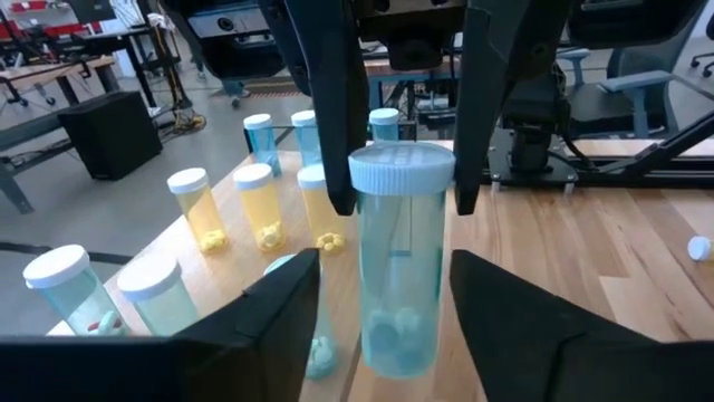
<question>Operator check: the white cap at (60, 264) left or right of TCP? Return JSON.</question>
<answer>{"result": "left"}</answer>
